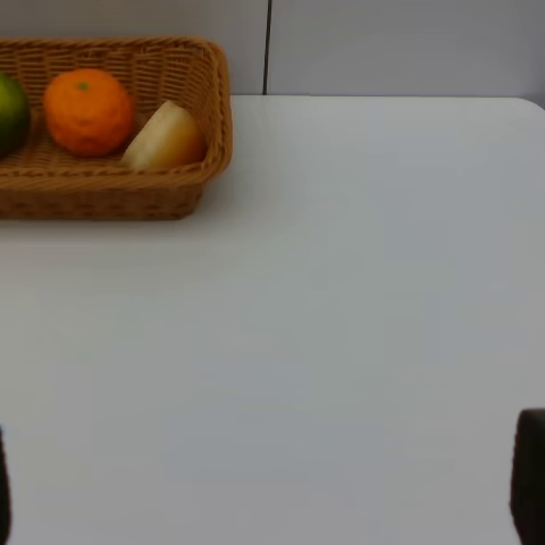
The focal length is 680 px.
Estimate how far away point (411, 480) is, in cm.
40.0
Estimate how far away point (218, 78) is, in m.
0.566
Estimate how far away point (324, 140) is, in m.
0.632
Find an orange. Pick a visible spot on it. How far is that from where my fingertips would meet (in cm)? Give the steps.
Where the fingertips would meet: pixel (262, 453), depth ≈ 12.0 cm
Orange: pixel (90, 108), depth ≈ 54.5 cm
Forward = object depth − fingertip depth = 54.5 − 12.0 = 42.5 cm
Right of the fingertips ≈ -12.0 cm
Down from the fingertips ≈ -16.5 cm
Distance = √(forward² + right² + down²) = √(42.5² + (-12.0)² + (-16.5)²) = 47.1 cm
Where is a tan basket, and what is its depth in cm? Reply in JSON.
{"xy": [41, 182], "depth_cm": 47.5}
